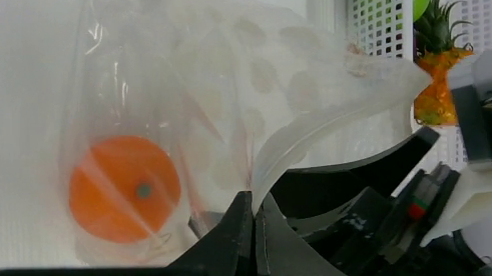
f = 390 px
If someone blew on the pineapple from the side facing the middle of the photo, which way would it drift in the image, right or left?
Right.
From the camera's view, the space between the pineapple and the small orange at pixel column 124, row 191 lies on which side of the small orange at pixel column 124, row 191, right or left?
Right.
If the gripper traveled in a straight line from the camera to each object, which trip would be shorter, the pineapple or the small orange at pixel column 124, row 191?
The small orange.
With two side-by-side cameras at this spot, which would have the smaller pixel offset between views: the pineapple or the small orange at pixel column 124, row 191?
The pineapple.
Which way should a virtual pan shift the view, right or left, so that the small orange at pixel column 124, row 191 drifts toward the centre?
Left.
